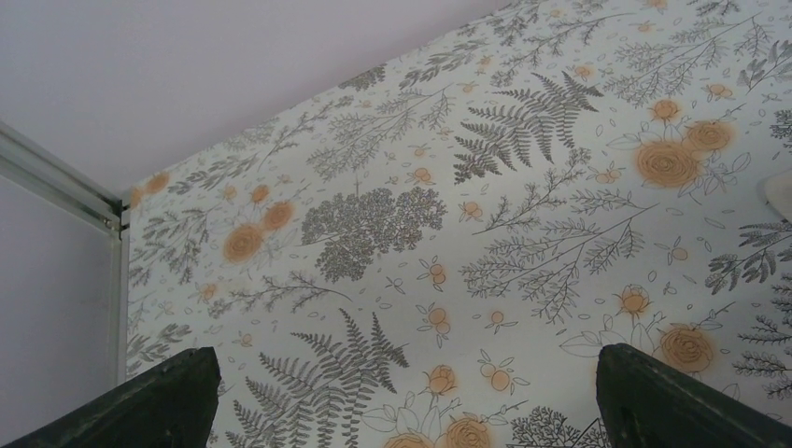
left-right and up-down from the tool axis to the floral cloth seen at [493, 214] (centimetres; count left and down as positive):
-7.2, 6.0
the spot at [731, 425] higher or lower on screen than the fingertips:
lower
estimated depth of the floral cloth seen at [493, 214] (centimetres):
32.6
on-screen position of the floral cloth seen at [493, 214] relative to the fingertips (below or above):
above
